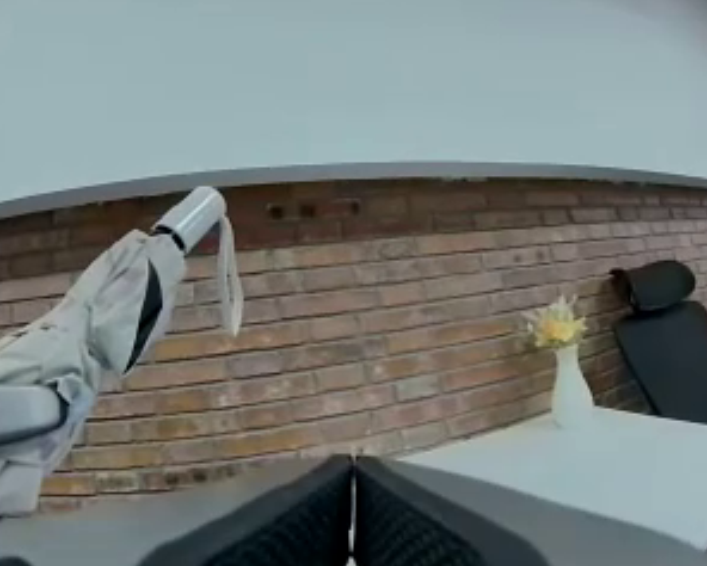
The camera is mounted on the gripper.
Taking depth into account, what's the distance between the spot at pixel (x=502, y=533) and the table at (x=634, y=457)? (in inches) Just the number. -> 30.1
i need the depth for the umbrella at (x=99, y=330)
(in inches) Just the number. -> 7.0
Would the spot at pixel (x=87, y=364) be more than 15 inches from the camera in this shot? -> No
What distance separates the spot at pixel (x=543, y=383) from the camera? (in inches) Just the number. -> 36.8
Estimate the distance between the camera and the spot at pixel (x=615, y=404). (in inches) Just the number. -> 38.8
